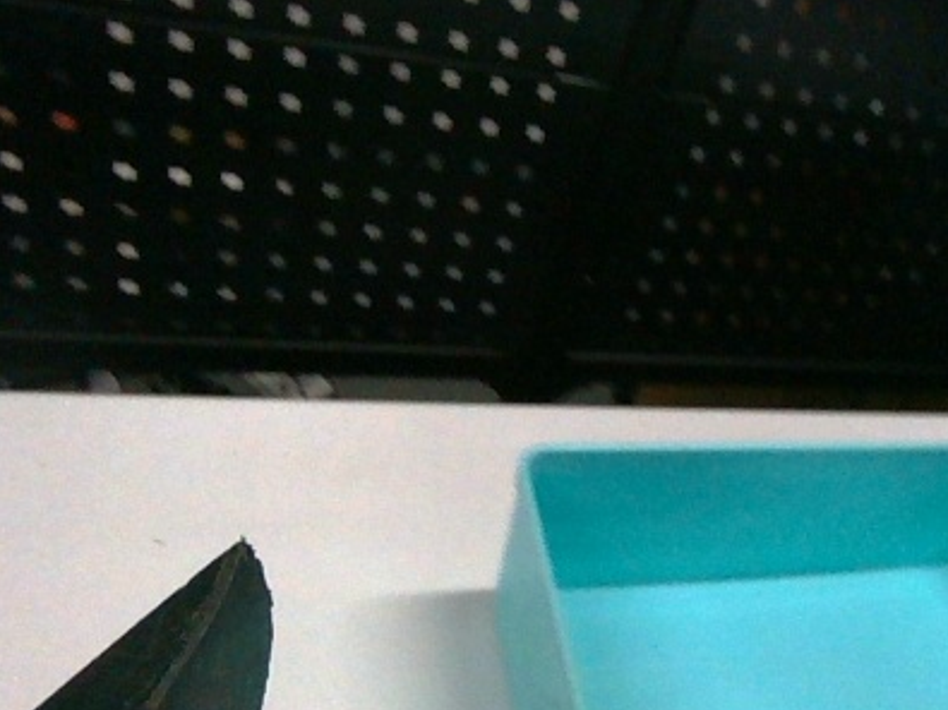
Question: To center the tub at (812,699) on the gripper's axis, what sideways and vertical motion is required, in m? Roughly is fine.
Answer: right by 0.10m, then down by 0.32m

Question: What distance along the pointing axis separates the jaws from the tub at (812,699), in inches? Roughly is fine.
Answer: 10in

